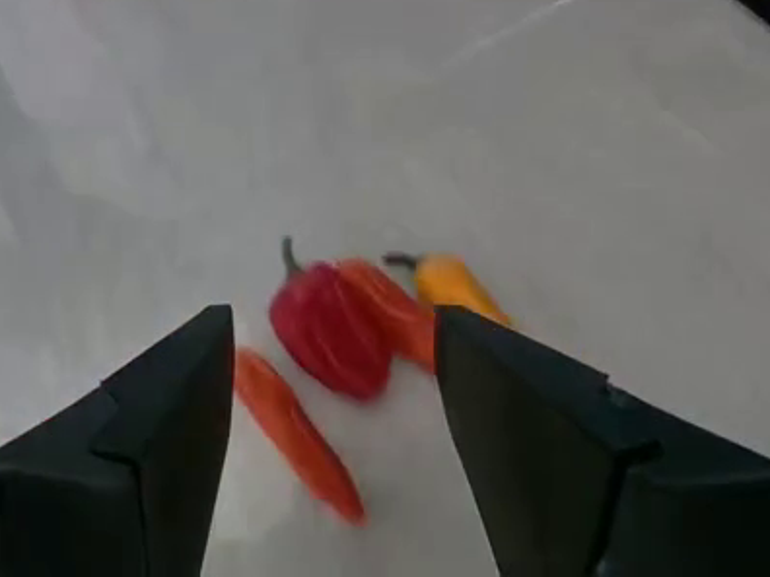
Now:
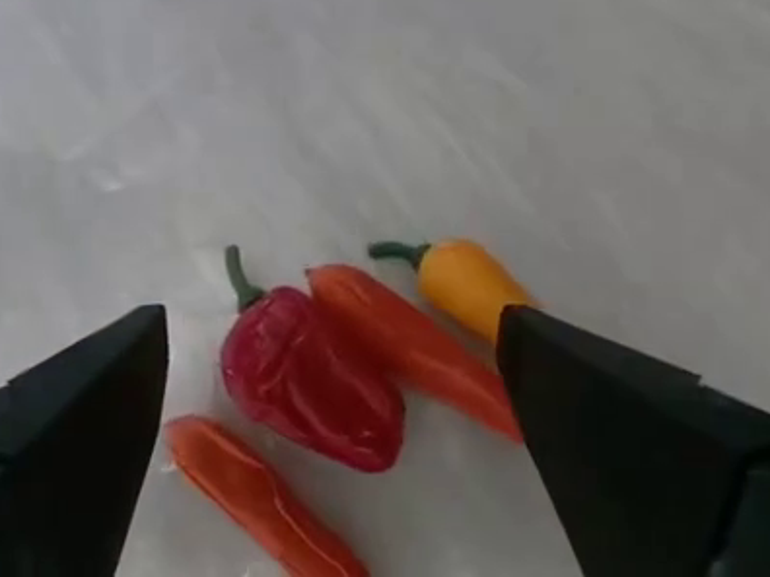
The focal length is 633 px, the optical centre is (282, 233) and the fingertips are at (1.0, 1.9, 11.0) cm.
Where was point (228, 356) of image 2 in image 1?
[275, 306]
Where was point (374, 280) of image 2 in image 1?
[383, 274]
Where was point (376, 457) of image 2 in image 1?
[369, 389]
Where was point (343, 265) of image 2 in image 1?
[363, 260]
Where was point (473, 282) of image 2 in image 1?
[451, 284]
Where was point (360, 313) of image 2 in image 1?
[371, 293]
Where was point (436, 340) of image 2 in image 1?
[419, 315]
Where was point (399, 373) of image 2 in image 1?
[391, 337]
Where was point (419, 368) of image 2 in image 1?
[405, 335]
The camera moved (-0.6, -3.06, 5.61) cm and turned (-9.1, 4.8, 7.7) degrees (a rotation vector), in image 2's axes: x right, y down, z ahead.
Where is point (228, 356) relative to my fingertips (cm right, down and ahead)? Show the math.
Match in image 1: (275, 306)
Lens distortion: small
Corrected for the turn = (275, 306) rotated by (9.1, -4.8, -7.7) degrees = (225, 209)
Disparity in y = 209 - 356 = -147 px
Pixels from centre = 209 - 233 = -24 px
Depth = (focal length · move down - pixels from centre · move ahead) / disparity = (633 · (-3.06) - (-24) · 5.61) / (-147) = (-1936.98 - (-134.64)) / (-147) = -1802.34 / (-147) = 12.3 cm
Right of the camera = (x - centre x) · depth / focal length = (228 - 282) · 12.3 / 633 = -1.0 cm
Down from the camera = (y - centre y) · depth / focal length = (356 - 233) · 12.3 / 633 = 2.4 cm
Offset = (right, down, depth) - fingertips = (-1.0, 2.4, 12.3) - (1.0, 1.9, 11.0) = (-2.0, 0.5, 1.3) cm
If I closed now, would that point be between the fingertips? maybe
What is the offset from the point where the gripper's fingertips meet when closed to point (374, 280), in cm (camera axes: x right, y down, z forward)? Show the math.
Match in image 1: (383, 274)
Lens distortion: small
Corrected for the turn = (383, 274) rotated by (9.1, -4.8, -7.7) degrees = (327, 163)
Disparity in y = 163 - 280 = -117 px
Pixels from centre = 163 - 233 = -70 px
Depth = (focal length · move down - pixels from centre · move ahead) / disparity = (633 · (-3.06) - (-70) · 5.61) / (-117) = (-1936.98 - (-392.7)) / (-117) = -1544.28 / (-117) = 13.2 cm
Right of the camera = (x - centre x) · depth / focal length = (374 - 282) · 13.2 / 633 = 1.9 cm
Down from the camera = (y - centre y) · depth / focal length = (280 - 233) · 13.2 / 633 = 1.0 cm
Offset = (right, down, depth) - fingertips = (1.9, 1.0, 13.2) - (1.0, 1.9, 11.0) = (0.9, -0.9, 2.2) cm
If I closed now, would that point be between the fingertips? no
